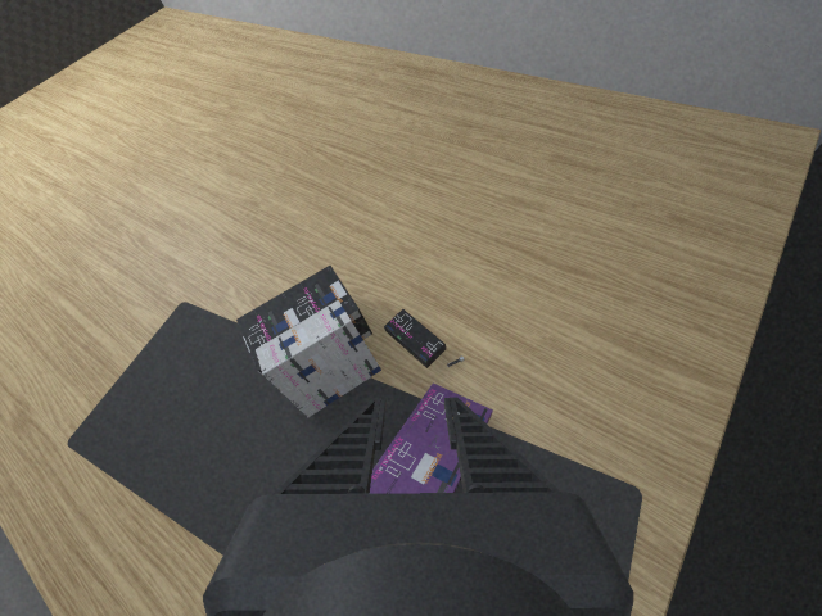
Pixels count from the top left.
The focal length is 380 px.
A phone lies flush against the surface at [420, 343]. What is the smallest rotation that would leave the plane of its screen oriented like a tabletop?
0 deg.
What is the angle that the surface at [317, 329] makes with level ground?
14 deg.
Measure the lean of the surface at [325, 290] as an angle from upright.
90 deg.
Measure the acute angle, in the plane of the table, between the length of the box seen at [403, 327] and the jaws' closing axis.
46 deg.
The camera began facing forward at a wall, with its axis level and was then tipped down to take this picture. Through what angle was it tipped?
58 deg.
